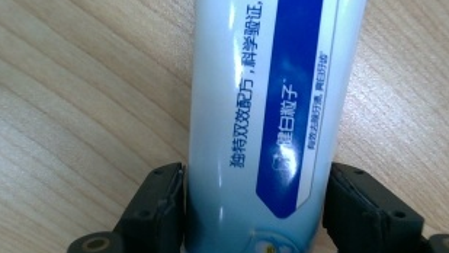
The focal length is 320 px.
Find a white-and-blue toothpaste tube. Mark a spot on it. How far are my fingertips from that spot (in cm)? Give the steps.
Where the fingertips would meet: at (252, 192), depth ≈ 11.2 cm
White-and-blue toothpaste tube: at (276, 41), depth ≈ 6.5 cm
Forward = object depth − fingertip depth = 6.5 − 11.2 = -4.7 cm
Right of the fingertips ≈ 0.1 cm
Down from the fingertips ≈ -3.5 cm
Total distance = √(forward² + right² + down²) = √((-4.7)² + 0.1² + (-3.5)²) = 5.9 cm
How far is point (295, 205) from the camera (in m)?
0.07
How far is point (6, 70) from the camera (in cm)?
10.1
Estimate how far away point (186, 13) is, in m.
0.10
